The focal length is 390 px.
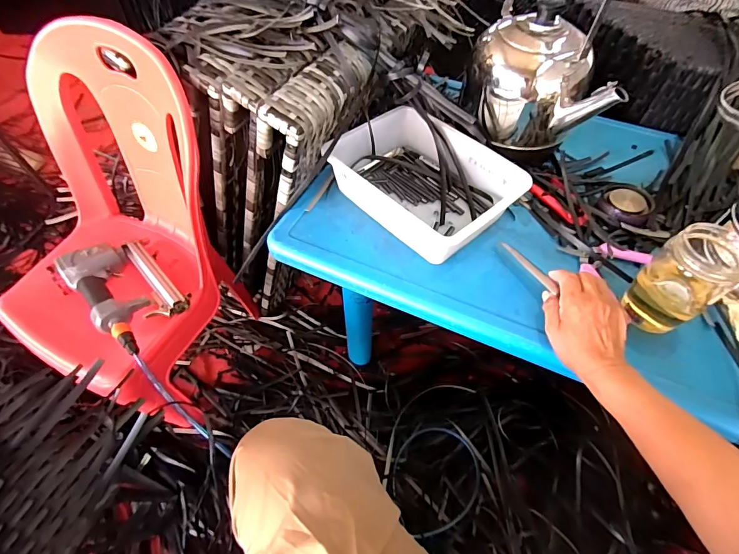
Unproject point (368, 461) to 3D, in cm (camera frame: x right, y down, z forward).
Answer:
(-0.1, 25.4, 54.2)

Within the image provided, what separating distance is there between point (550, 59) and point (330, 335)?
2.499 ft

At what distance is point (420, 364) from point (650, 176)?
618 millimetres

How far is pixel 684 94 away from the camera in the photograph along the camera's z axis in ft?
2.362

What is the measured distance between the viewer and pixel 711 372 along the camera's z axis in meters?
0.485

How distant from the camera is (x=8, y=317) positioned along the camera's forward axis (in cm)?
70.4

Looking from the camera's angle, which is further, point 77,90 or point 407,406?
point 407,406

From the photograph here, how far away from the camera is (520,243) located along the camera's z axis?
0.601 m

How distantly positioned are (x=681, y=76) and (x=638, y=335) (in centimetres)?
52.4

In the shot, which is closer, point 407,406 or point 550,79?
point 550,79

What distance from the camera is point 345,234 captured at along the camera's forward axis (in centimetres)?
60.6

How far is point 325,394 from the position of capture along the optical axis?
929 millimetres

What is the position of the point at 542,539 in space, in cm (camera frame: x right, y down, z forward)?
(32.7, 49.6, 74.3)

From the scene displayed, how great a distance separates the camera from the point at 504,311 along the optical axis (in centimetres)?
53.3

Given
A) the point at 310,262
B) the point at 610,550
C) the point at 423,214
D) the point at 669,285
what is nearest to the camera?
the point at 669,285

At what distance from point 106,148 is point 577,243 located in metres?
0.864

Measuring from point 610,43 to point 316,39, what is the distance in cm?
62.9

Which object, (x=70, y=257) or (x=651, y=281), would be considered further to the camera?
(x=70, y=257)

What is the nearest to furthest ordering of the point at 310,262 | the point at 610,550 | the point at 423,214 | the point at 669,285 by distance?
the point at 669,285 < the point at 310,262 < the point at 423,214 < the point at 610,550

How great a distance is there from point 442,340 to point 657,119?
0.648 metres

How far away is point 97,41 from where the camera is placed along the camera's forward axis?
1.885 ft

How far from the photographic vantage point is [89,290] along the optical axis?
0.699 meters

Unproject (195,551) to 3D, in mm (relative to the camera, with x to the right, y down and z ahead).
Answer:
(-331, 523, 750)
